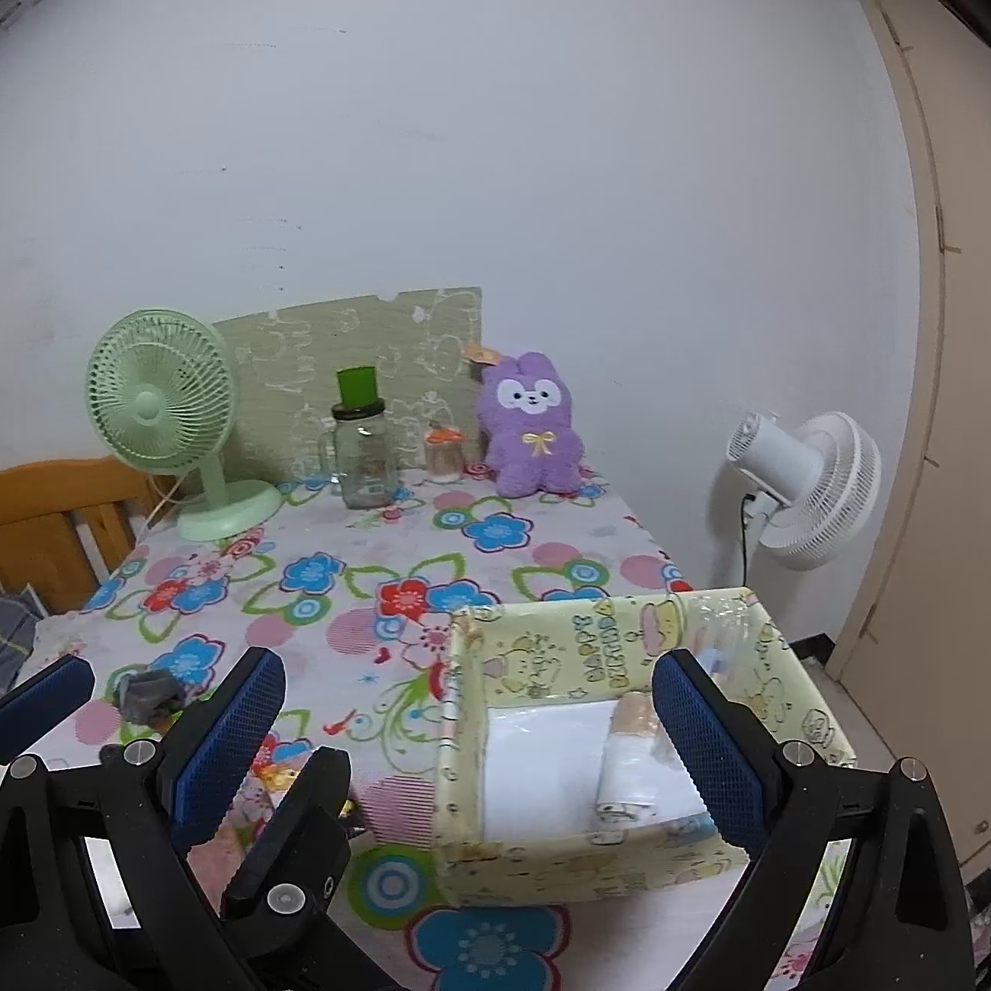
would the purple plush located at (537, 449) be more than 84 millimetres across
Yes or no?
Yes

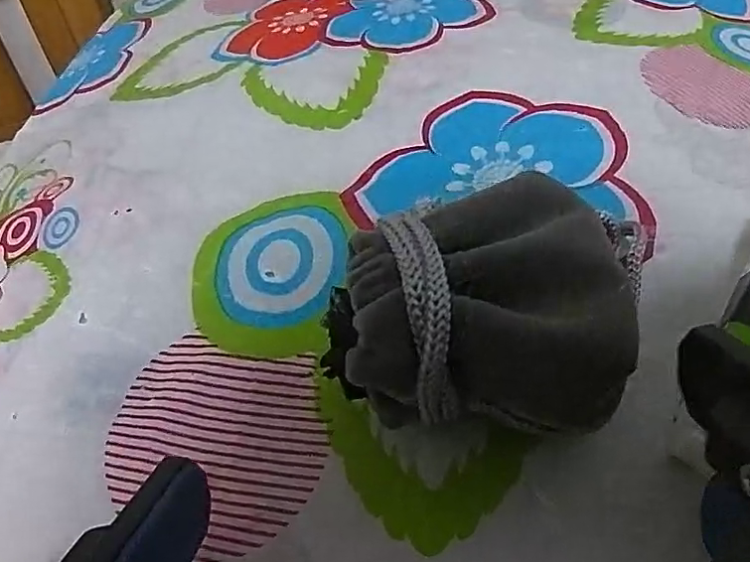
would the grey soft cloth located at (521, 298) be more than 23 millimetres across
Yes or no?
Yes

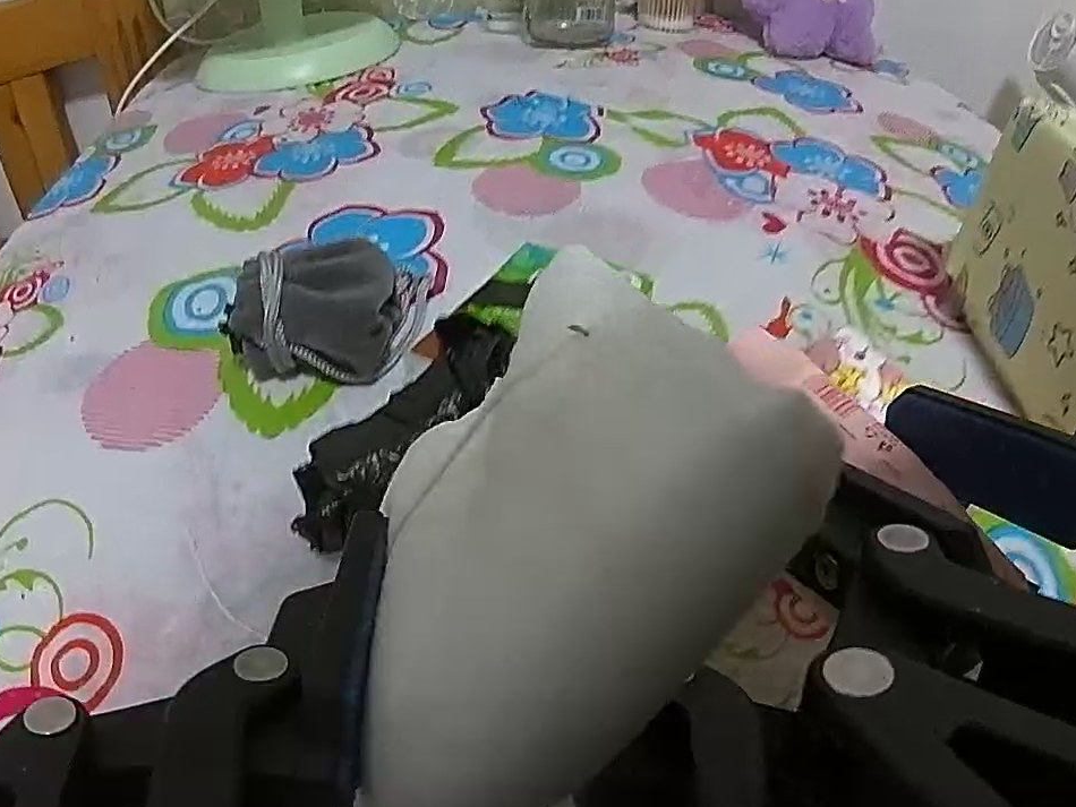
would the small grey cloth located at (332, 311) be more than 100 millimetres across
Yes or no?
No

